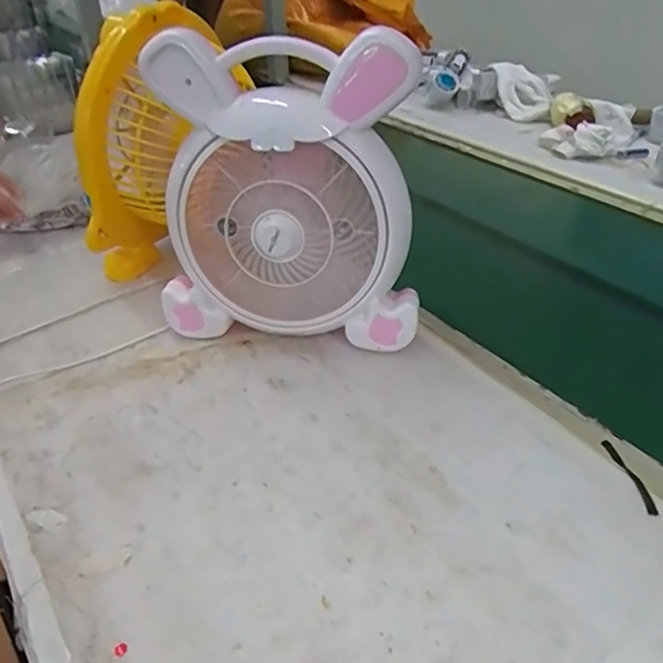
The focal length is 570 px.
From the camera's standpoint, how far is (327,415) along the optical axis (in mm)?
493

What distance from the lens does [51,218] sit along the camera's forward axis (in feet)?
2.593

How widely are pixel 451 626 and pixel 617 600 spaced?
4.15 inches

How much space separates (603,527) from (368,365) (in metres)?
0.239

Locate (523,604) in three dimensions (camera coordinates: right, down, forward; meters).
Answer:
(0.120, 0.171, 0.357)

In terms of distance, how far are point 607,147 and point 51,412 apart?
948mm

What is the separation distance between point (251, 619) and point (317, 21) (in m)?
1.682

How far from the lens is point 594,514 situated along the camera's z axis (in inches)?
16.04

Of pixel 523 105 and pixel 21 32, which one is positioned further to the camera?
pixel 21 32

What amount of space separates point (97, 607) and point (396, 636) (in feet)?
0.614

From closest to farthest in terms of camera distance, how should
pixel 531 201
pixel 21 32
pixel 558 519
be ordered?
pixel 558 519 < pixel 531 201 < pixel 21 32

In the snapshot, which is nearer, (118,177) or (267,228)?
(267,228)

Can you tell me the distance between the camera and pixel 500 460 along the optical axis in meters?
0.449

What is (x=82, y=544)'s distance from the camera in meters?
0.393

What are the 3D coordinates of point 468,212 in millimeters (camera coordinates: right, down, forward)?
(223, -195, 933)

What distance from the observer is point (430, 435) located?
471mm

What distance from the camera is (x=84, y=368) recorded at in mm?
546

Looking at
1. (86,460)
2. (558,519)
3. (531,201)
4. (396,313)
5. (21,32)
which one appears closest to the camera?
(558,519)

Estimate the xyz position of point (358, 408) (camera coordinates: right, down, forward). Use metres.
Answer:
(0.024, 0.067, 0.500)

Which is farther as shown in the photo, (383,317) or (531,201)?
(531,201)

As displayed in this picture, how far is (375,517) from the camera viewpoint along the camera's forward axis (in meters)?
0.411

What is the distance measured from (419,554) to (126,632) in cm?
19.0

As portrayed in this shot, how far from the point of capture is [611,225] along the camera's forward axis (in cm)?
84.9
